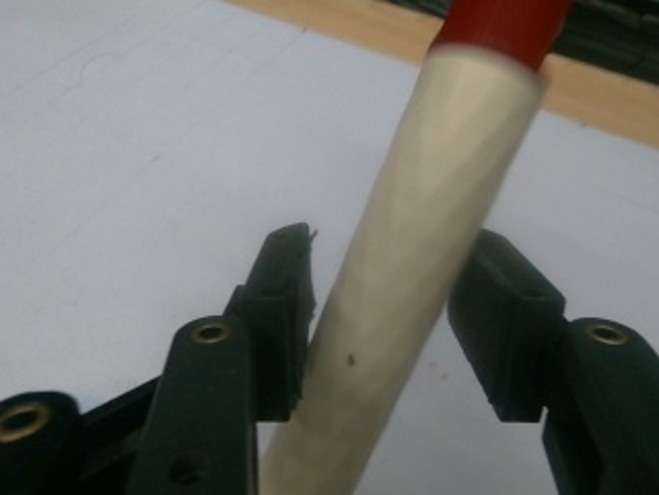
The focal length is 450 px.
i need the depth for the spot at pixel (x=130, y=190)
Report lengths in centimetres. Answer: ~23.8 cm.
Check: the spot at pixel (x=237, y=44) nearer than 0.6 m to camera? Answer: Yes.
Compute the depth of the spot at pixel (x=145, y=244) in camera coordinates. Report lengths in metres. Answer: ~0.219 m.
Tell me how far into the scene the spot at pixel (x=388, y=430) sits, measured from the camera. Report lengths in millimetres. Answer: ~169 mm.
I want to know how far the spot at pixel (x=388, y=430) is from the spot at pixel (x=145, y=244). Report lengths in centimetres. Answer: ~14.1 cm.
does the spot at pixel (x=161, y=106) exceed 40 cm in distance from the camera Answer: No.
